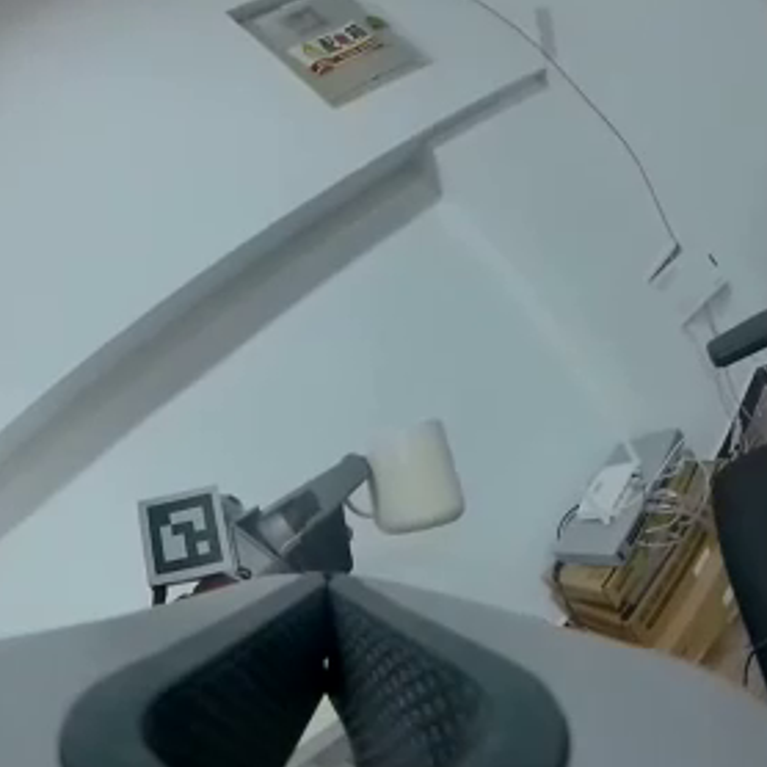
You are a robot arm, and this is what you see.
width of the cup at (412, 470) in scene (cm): 7
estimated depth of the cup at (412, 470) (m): 0.35
